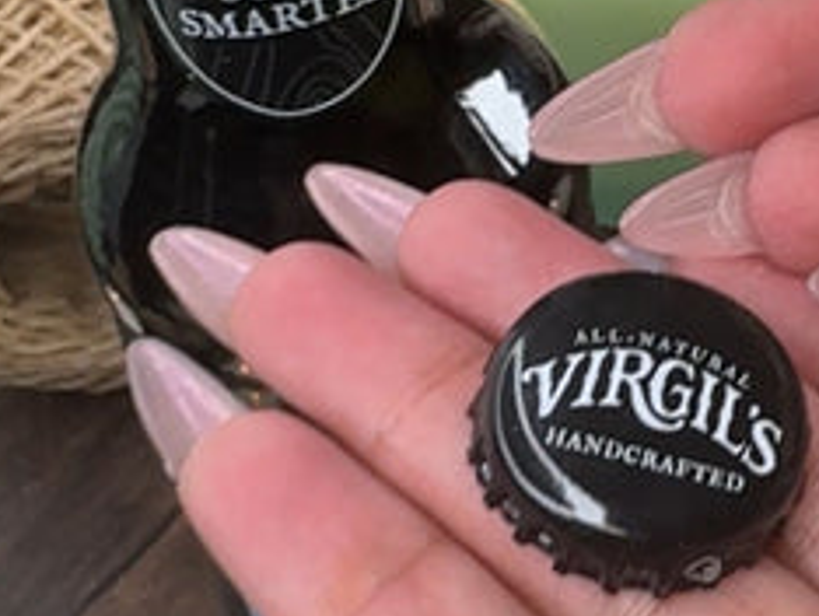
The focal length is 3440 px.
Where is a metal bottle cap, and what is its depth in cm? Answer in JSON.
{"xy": [642, 432], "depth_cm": 31.9}
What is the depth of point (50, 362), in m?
0.388
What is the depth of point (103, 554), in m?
0.387
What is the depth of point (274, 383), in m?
0.338
